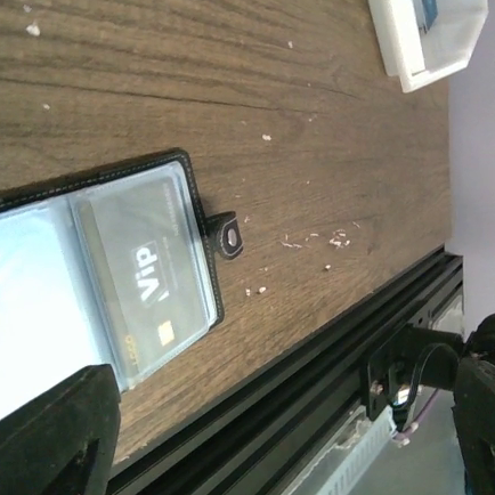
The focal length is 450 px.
Between saying the black frame rail near <348, 360> is on the photo's right and saying it is on the photo's left, which is the mistake, the second or the first? The second.
With pixel x increasing to the right, is the card holder near <18, 292>'s x-coordinate minus the image centre's x negative or positive? Negative.
In the camera's view, which direction should the gripper travel to get farther from the black frame rail near <348, 360>, right or left? Left.
